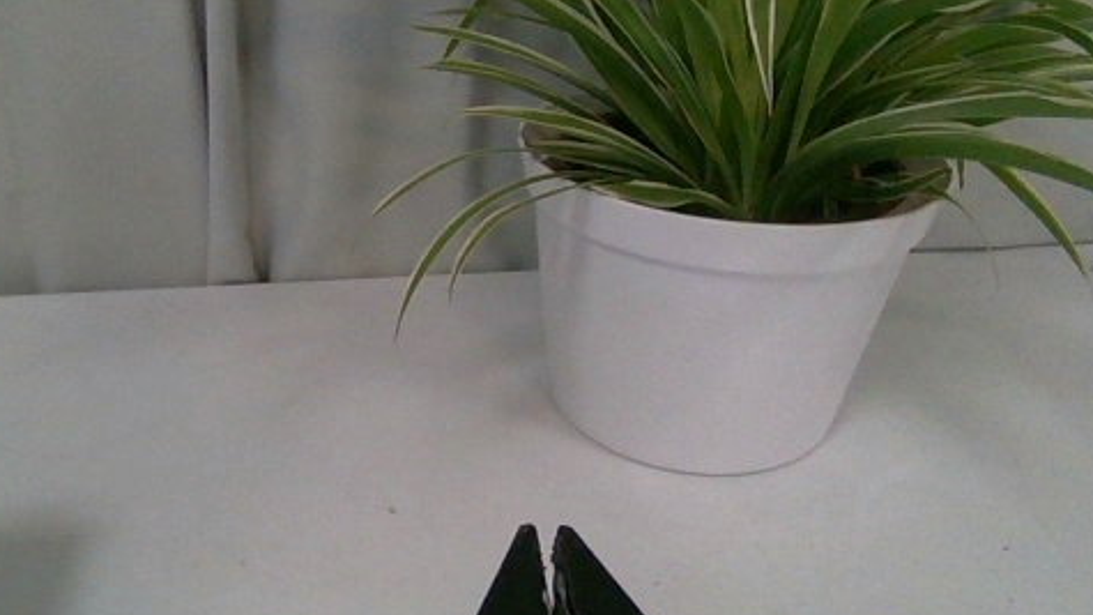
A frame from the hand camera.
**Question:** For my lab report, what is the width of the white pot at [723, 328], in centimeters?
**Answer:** 13.9

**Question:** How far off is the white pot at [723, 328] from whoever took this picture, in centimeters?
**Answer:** 34.8

